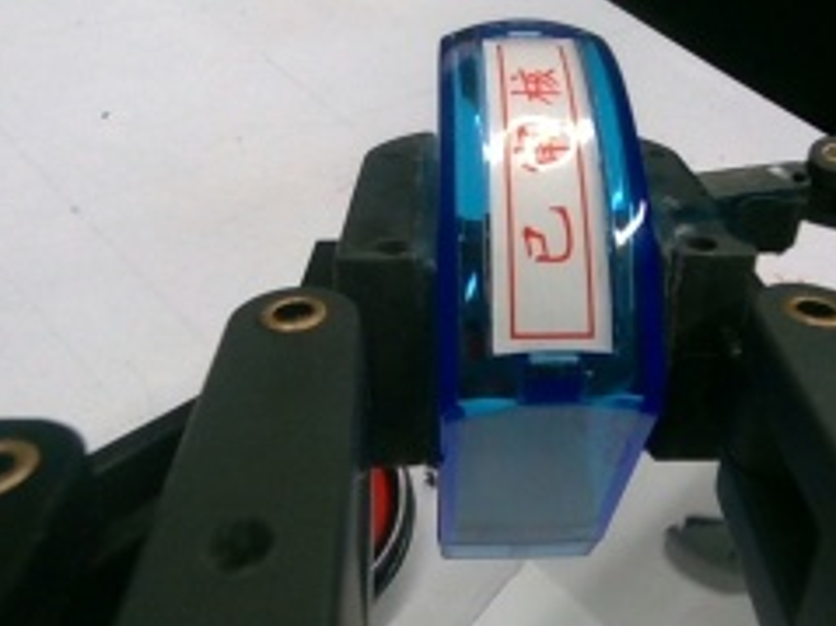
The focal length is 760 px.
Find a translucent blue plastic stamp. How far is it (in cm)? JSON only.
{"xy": [550, 267], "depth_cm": 8.6}
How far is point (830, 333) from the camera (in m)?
0.074
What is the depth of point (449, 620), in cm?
18.7
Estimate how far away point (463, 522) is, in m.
0.102
